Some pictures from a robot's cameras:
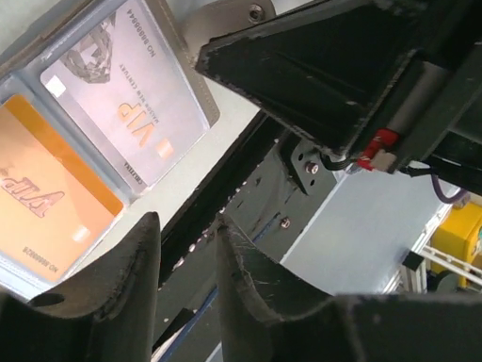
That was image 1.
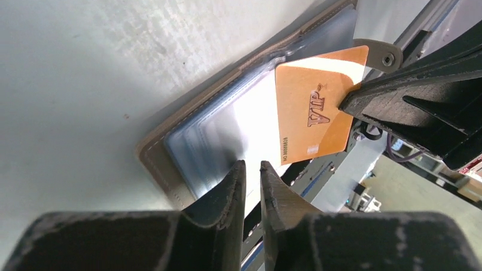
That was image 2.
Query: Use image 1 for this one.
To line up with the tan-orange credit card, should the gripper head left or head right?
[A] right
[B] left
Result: [B]
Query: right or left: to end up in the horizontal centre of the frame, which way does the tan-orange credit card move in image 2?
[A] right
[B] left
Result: [B]
